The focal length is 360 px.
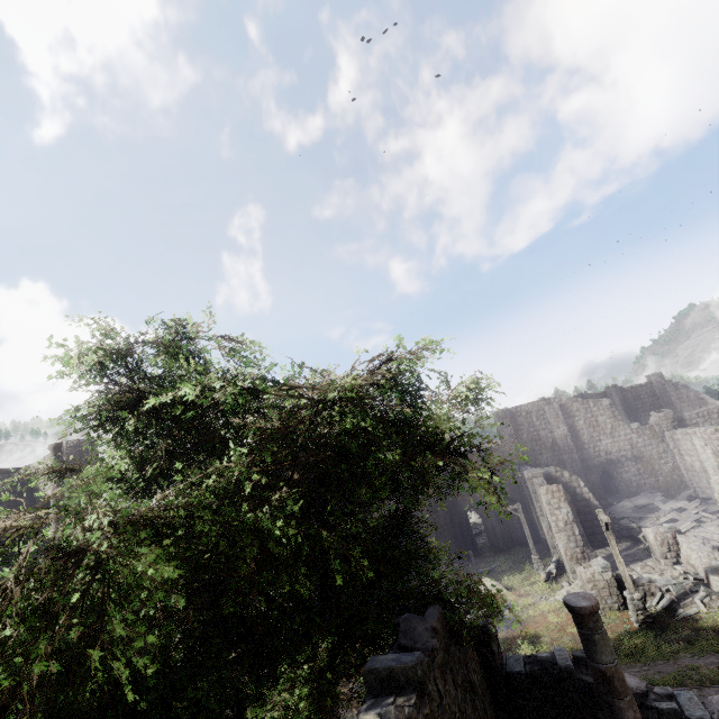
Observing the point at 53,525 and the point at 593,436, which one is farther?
the point at 593,436

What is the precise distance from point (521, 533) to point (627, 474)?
11.7m

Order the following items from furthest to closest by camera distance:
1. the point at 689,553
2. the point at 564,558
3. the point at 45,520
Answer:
the point at 564,558 → the point at 689,553 → the point at 45,520

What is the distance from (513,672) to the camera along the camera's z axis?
352 inches

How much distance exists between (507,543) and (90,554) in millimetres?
40342

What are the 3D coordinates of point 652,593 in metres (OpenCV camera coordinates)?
(14.16, 11.33, 17.39)

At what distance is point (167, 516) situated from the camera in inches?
183

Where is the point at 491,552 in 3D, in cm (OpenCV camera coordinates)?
(1282, 1871, 3491)

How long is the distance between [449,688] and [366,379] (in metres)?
4.99

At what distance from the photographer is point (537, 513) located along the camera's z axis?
28812 millimetres

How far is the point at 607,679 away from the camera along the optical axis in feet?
21.0

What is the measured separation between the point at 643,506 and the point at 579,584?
1328cm

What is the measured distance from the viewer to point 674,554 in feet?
68.0

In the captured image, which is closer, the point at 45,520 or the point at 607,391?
the point at 45,520

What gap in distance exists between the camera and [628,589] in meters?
16.3

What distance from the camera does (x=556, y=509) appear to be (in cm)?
2300

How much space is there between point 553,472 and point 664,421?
15.9 meters

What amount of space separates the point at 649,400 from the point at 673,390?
138 inches

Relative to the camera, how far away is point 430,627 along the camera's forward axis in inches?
227

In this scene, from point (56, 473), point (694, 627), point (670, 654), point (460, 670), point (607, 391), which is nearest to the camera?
point (460, 670)

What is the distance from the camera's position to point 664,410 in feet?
117

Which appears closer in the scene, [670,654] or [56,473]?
[56,473]

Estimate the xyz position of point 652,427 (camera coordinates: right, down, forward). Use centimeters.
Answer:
(2872, 667, 3528)
